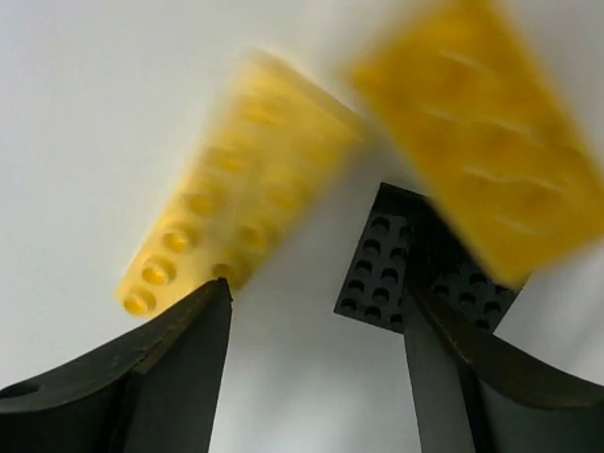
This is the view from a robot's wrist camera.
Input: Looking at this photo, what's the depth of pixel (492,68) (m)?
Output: Looks like 0.093 m.
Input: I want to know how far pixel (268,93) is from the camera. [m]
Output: Looks like 0.125 m.
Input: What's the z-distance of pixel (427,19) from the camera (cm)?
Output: 9.1 cm, roughly.
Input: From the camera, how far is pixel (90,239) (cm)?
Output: Somewhere near 16.9 cm.
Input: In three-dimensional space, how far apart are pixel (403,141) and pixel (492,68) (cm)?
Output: About 2.2 cm apart.
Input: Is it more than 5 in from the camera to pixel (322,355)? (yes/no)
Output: yes
